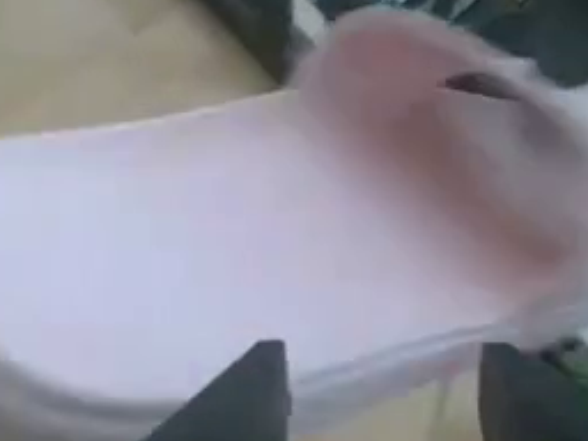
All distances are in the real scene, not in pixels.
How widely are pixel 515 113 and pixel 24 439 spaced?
0.142 meters

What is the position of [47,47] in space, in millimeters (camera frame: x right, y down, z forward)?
(-143, -100, 439)

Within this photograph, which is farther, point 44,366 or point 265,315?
point 265,315

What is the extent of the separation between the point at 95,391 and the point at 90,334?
0.014m

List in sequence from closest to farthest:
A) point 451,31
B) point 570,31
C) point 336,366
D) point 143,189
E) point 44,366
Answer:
point 44,366 → point 336,366 → point 143,189 → point 451,31 → point 570,31

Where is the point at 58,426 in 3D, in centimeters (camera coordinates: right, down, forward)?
(-4.0, 3.5, 12.8)

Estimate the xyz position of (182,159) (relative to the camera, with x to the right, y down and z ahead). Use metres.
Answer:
(-0.028, -0.015, 0.190)

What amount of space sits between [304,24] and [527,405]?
58.0cm

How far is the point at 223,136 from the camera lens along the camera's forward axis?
0.664 feet

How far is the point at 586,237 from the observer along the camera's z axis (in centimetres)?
18.4

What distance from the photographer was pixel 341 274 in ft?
0.577

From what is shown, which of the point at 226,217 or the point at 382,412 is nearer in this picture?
the point at 226,217

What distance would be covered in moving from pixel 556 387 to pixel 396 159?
12.5 cm

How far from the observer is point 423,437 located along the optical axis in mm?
498

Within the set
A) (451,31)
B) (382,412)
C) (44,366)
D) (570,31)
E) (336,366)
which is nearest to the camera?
(44,366)

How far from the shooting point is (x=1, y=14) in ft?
1.401

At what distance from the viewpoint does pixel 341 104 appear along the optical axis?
0.705 feet

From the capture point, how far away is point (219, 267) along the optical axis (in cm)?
16.8

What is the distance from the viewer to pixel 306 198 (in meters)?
0.194

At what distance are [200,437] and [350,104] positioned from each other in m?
0.151

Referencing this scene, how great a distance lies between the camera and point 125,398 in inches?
5.20

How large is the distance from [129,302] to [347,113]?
3.61 inches

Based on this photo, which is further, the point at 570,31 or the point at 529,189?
the point at 570,31
